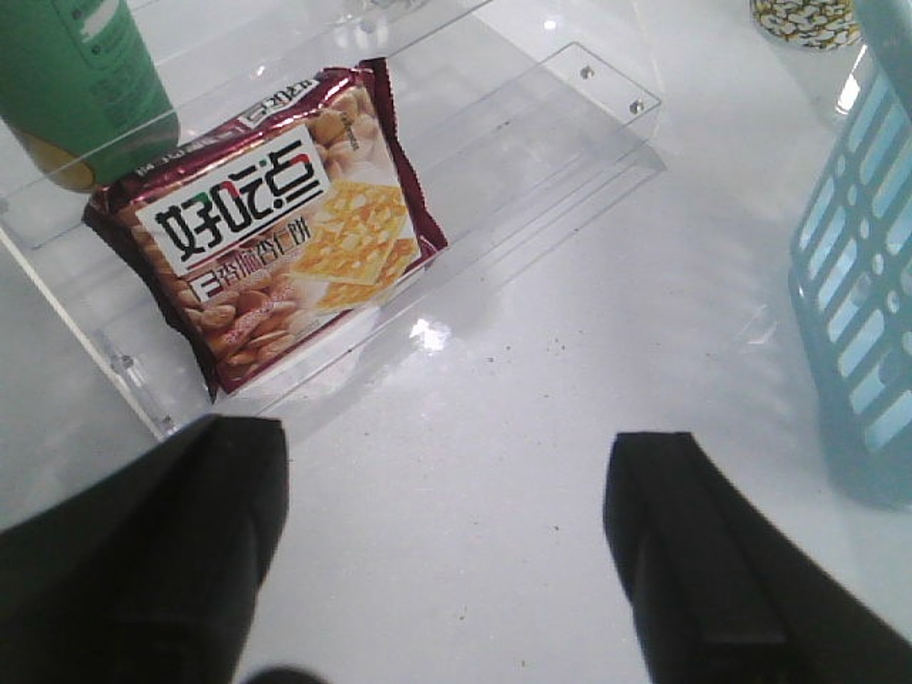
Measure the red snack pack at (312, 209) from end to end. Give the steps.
Actual size: about 13.5 cm
Opposite edges: (155, 295), (405, 159)
Size in pixels = sqrt((405 - 155)^2 + (295 - 159)^2) = 285 px
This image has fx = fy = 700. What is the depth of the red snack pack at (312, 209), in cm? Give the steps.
Depth = focal length * actual size / size in pixels = 700 * 13.5 / 285 = 33.2 cm
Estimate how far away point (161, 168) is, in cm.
28.8
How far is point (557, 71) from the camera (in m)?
0.501
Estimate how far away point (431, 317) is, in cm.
39.5
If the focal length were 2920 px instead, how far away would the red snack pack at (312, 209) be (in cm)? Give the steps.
Depth = focal length * actual size / size in pixels = 2920 * 13.5 / 285 = 138.3 cm
